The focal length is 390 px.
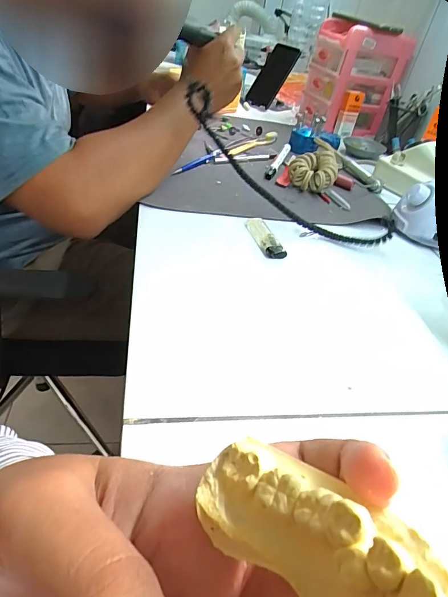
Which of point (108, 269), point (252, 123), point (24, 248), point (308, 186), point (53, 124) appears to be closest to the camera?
point (53, 124)

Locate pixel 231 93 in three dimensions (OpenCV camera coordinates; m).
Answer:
(0.011, -0.291, 0.549)

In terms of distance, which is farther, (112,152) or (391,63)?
(391,63)

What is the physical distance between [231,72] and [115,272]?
0.40 metres

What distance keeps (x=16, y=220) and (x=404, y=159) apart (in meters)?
0.65

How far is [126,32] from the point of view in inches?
31.37

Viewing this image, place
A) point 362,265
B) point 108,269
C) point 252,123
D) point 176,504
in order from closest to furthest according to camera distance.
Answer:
point 176,504 → point 362,265 → point 108,269 → point 252,123

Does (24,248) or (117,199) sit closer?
(117,199)

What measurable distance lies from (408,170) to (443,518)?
0.56m

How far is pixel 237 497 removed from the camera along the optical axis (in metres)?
0.09

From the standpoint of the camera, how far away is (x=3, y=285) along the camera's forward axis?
0.56 m

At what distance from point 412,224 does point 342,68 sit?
0.46 m

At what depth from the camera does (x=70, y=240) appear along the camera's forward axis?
717mm

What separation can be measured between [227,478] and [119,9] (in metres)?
0.87

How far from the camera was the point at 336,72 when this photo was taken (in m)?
0.81

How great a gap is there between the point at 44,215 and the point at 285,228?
299mm

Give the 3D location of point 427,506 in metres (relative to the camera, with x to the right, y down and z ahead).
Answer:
(0.134, 0.137, 0.256)

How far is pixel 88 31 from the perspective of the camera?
882 millimetres

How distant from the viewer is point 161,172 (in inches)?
19.65

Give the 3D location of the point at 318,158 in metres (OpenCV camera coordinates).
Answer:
(0.153, -0.226, 0.625)

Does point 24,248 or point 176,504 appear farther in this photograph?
point 24,248

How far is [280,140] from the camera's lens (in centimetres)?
75.1

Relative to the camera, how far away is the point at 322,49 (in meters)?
0.82
